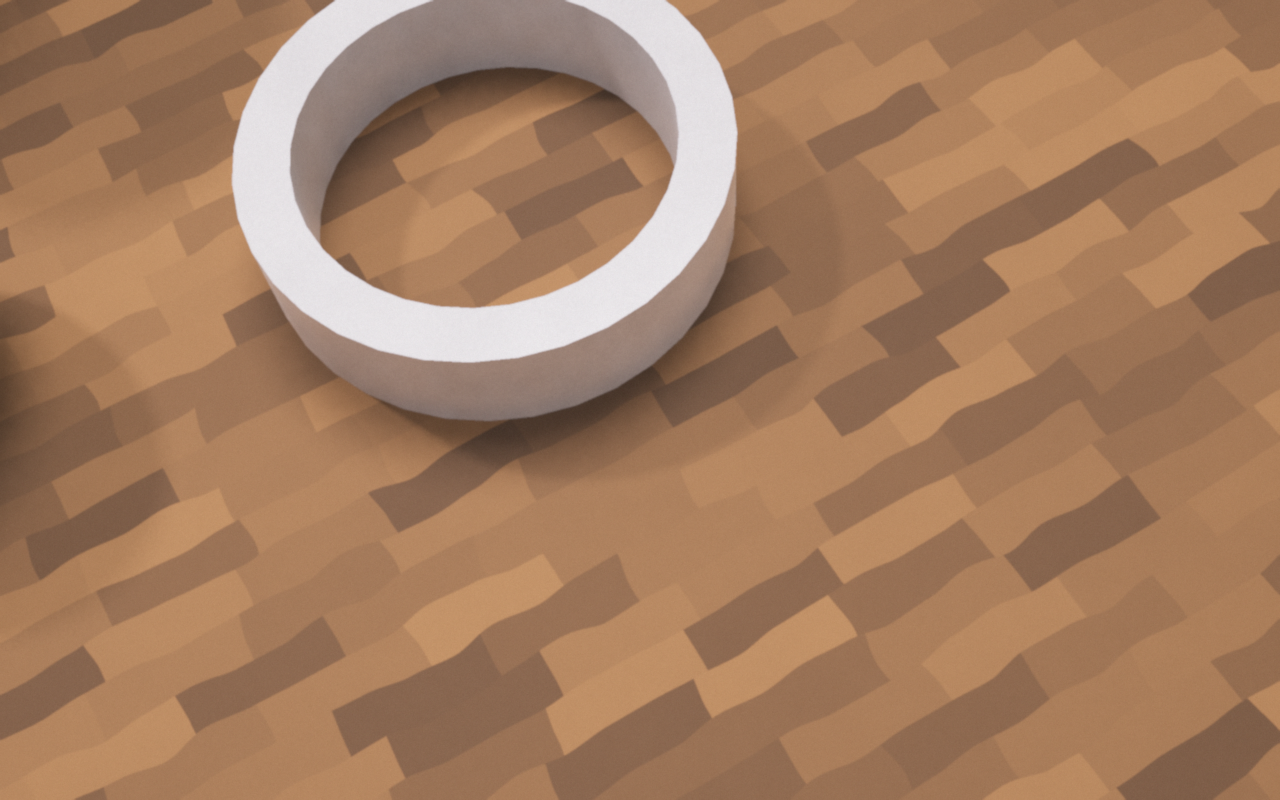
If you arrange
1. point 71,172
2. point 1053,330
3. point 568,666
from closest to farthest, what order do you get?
point 568,666, point 1053,330, point 71,172

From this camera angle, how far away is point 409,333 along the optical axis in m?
0.260

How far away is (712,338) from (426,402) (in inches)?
2.26

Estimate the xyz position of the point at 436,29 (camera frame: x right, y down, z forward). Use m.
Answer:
(-0.043, -0.078, 0.304)

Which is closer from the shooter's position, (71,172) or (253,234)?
(253,234)

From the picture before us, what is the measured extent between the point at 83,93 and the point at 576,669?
0.174 m

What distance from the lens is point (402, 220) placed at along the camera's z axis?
301 millimetres

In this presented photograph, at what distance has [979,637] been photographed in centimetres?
25.5

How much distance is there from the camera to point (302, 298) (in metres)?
0.265

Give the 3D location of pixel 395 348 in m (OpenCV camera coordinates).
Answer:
(-0.044, -0.009, 0.259)

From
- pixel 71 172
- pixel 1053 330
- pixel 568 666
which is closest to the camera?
pixel 568 666

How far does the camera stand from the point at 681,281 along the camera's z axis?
0.267m

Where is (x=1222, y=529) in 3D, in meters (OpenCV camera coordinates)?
(0.106, 0.024, 0.262)

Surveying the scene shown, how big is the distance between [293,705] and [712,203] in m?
0.119

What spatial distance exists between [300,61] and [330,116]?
0.043 feet

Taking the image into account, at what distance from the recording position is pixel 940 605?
0.258 meters

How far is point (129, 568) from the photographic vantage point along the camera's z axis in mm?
268

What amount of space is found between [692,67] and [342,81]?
0.239ft

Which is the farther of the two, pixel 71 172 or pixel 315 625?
pixel 71 172

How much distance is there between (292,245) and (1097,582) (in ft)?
0.526

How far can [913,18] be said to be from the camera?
12.55 inches

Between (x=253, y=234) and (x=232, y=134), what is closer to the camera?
(x=253, y=234)

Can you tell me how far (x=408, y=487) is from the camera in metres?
0.273
